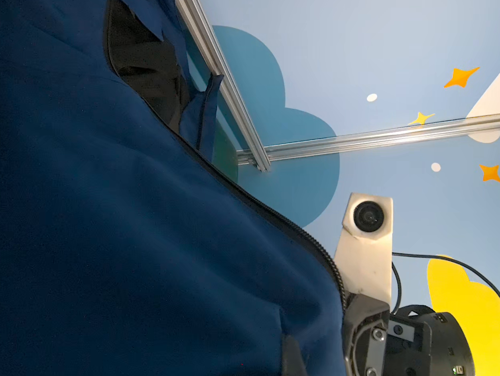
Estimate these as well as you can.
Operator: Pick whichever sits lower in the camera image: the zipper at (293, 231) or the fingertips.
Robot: The fingertips.
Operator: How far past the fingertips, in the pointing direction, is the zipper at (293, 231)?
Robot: 1.9 inches.
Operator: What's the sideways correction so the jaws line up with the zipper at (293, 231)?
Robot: 0.4 inches to the right.
